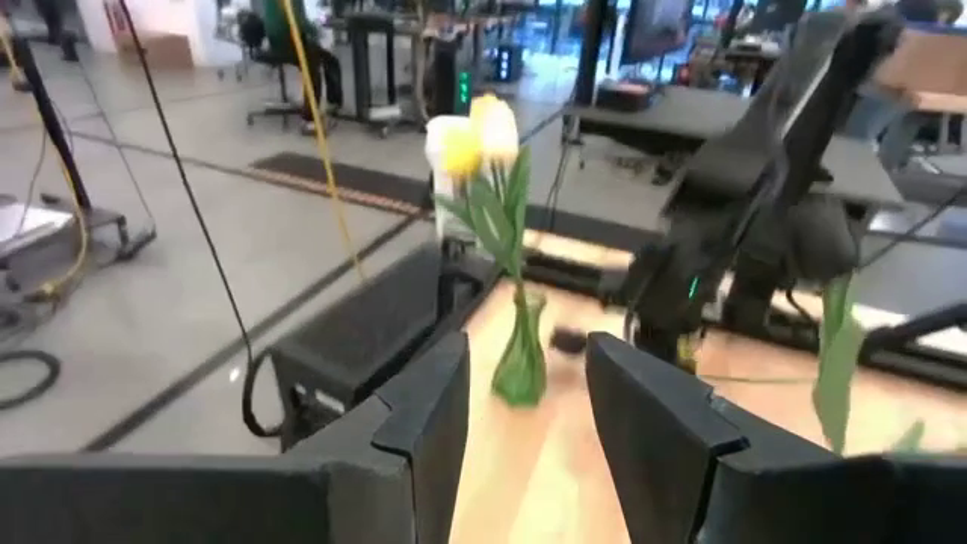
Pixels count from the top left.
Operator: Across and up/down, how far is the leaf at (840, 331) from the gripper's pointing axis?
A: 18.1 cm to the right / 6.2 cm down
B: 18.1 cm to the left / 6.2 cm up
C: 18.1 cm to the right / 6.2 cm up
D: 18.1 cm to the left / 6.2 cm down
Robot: A: 18.1 cm to the right / 6.2 cm down
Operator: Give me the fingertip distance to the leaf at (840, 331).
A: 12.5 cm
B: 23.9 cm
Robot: B: 23.9 cm
